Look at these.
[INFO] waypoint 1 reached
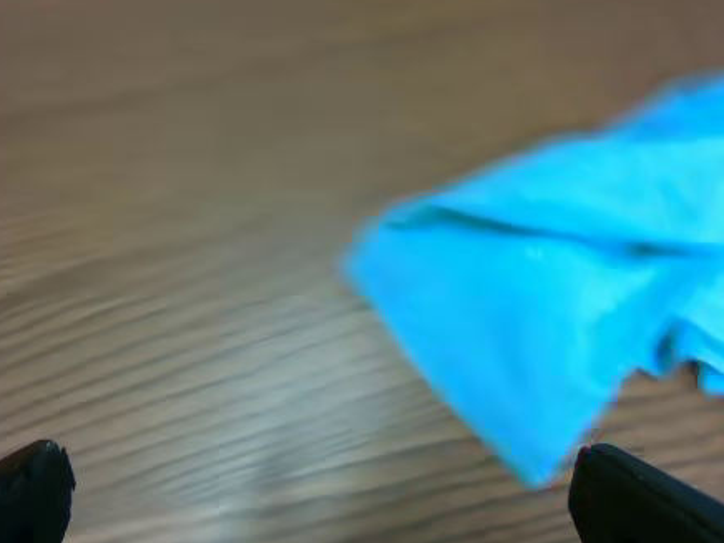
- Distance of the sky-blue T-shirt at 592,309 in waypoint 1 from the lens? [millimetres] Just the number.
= 234
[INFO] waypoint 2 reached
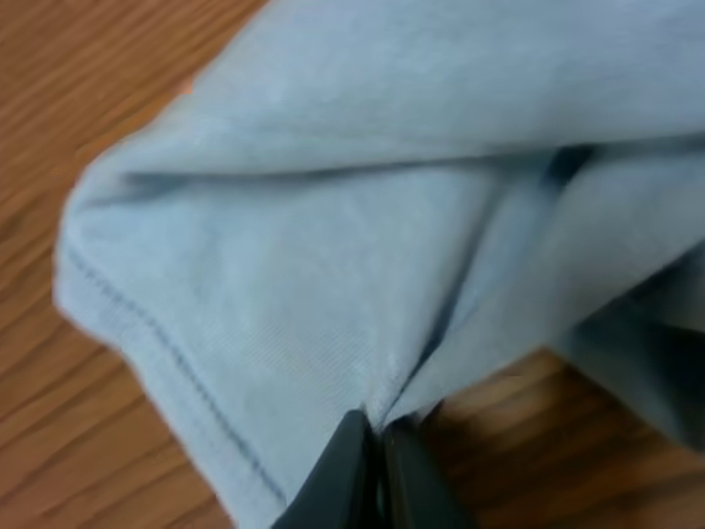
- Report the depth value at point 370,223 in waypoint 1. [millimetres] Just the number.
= 255
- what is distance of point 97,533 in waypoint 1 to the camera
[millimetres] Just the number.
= 212
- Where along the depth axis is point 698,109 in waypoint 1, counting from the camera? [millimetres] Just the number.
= 236
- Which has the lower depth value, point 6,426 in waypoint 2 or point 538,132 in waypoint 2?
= point 538,132 in waypoint 2
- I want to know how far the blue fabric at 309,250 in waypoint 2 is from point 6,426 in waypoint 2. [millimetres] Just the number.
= 100
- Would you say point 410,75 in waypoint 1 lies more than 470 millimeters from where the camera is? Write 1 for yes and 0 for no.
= 0
